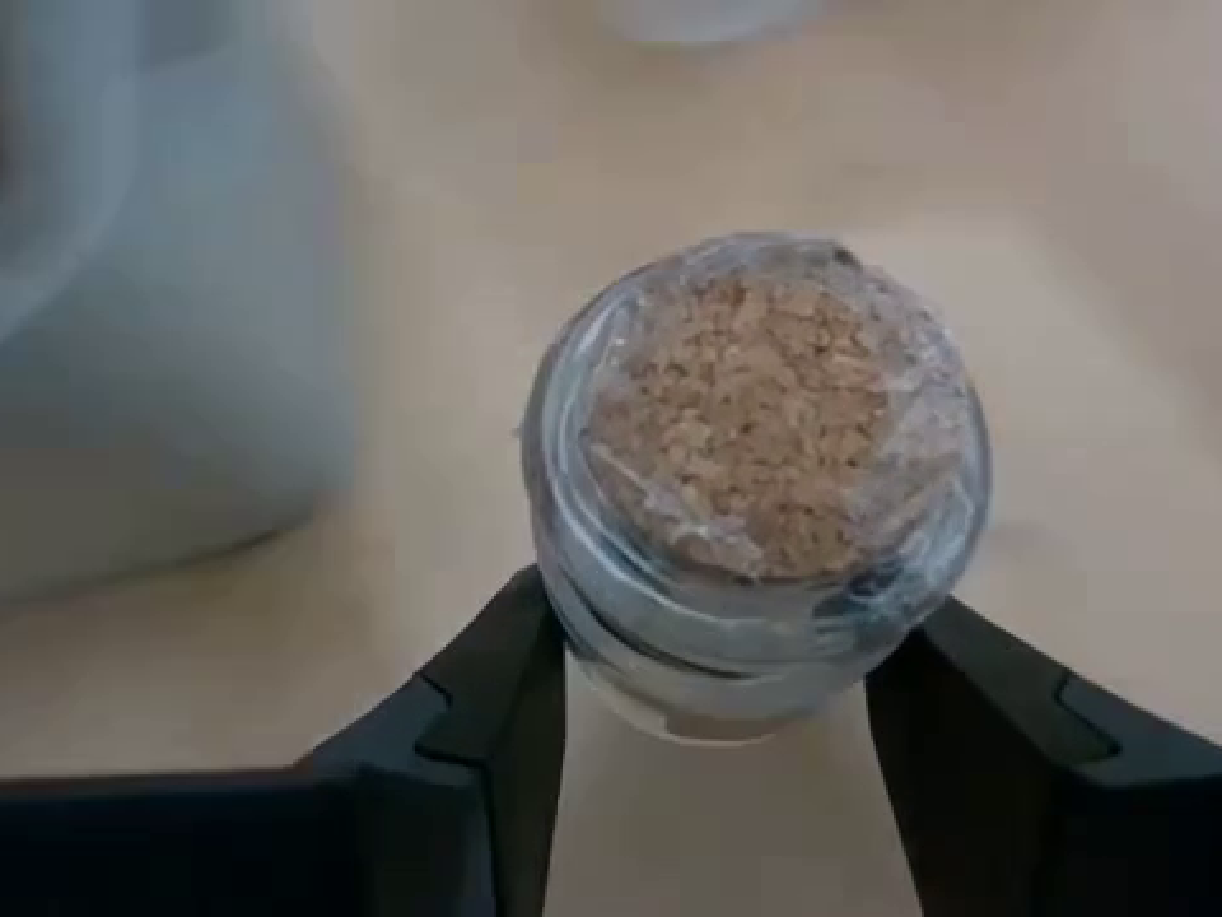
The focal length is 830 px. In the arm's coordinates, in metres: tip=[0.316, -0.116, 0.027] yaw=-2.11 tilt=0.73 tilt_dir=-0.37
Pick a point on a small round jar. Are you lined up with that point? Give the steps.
Small round jar: pixel (754, 485)
Where the gripper would land if lowered vertically: (725, 601)
Error right in the picture ~ 0.005 m
Error up in the picture ~ 0.001 m
Picture right, in the arm's axes = (cos(yaw), sin(yaw)) = (cos(-2.11), sin(-2.11)) = (-0.513, -0.858)
Picture up, in the arm's axes = (-sin(yaw), cos(yaw)) = (0.858, -0.513)
Move = error right * picture right + error up * picture up = 0.005 * (-0.513, -0.858) + 0.001 * (0.858, -0.513) = (-0.002, -0.005) m
Goal = tip + move = (0.316, -0.116) + (-0.002, -0.005) = (0.314, -0.121) m
Length of the move = sqrt((-0.002)**2 + (-0.005)**2) = 0.005 m
Lined up (within 0.02 m)? 0.005 < 0.02, so yes
